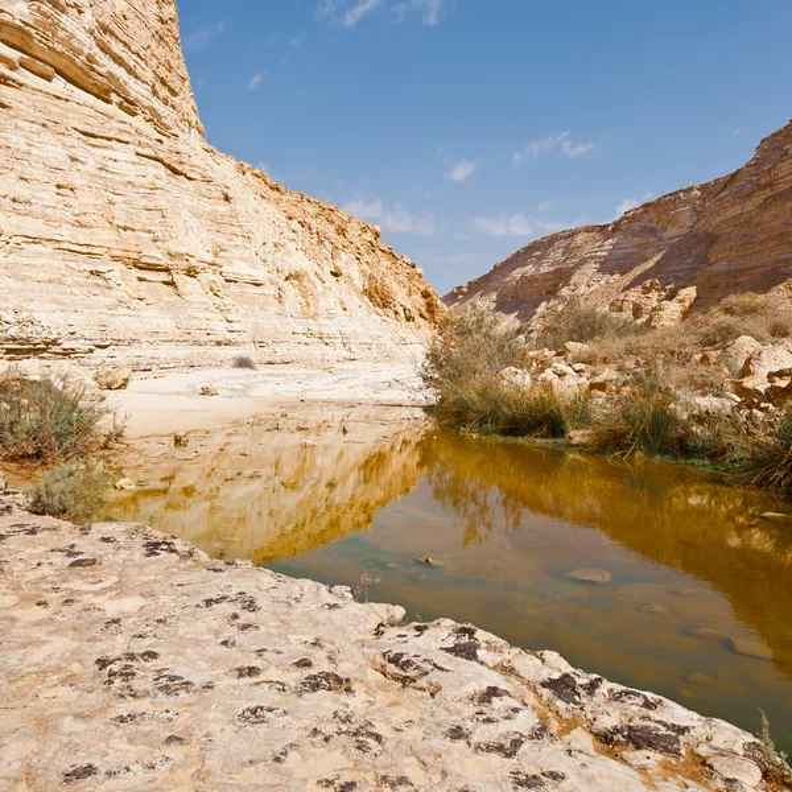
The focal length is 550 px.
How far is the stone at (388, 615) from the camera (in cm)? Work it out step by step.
Edges: (366, 607), (406, 611)
Physical size ~ 19.7 cm
Apparent size = sqrt((406 - 366)**2 + (611 - 607)**2) = 40 px
Depth = focal length * physical size / apparent size = 550 * 19.7 / 40 = 270.9 cm
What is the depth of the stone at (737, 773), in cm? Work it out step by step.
Edges: (709, 769), (760, 769)
Physical size ~ 15.8 cm
Apparent size = 760 - 709 = 51 px
Depth = focal length * physical size / apparent size = 550 * 15.8 / 51 = 170.4 cm
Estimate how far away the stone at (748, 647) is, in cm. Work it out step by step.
Edges: (729, 644), (771, 653)
Physical size ~ 22.3 cm
Apparent size = sqrt((771 - 729)**2 + (653 - 644)**2) = 43 px
Depth = focal length * physical size / apparent size = 550 * 22.3 / 43 = 285.2 cm
